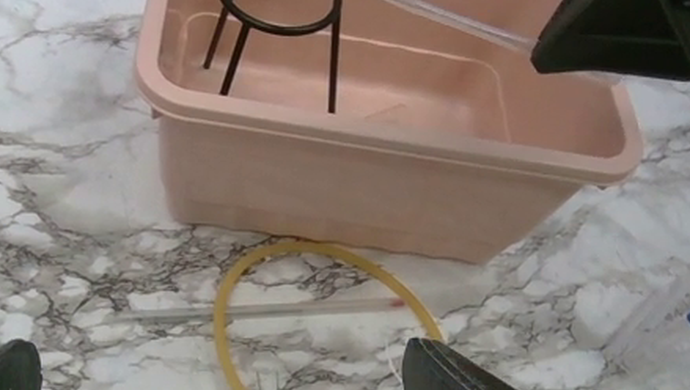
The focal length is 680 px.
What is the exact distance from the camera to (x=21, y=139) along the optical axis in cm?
47.6

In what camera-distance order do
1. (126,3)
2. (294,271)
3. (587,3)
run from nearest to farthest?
(587,3)
(294,271)
(126,3)

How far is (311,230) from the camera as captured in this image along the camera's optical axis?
0.473 metres

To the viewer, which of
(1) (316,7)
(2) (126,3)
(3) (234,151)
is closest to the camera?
(3) (234,151)

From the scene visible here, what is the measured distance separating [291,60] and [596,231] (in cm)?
28.2

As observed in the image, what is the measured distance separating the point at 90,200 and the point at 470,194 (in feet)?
0.839

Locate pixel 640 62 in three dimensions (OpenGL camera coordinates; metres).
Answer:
(0.129, 0.057, -0.327)

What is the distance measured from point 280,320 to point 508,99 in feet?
0.846

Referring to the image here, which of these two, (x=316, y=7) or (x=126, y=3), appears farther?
(x=126, y=3)

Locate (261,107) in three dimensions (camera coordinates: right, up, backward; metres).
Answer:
(-0.044, 0.044, -0.357)

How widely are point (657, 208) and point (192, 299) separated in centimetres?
40.3

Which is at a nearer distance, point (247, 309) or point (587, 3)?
point (587, 3)

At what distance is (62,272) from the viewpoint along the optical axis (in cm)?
42.3

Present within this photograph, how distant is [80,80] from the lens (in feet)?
1.716

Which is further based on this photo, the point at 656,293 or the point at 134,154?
the point at 656,293

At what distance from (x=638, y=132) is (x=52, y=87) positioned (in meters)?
0.407

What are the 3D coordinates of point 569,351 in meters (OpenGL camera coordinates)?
(0.158, -0.112, -0.498)

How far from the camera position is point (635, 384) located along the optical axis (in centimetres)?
49.6

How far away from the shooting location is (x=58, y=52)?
534mm

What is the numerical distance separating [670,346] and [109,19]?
0.502 m

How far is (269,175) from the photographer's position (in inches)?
16.00

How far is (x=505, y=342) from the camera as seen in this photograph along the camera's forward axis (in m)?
0.487

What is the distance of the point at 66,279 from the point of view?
422 millimetres
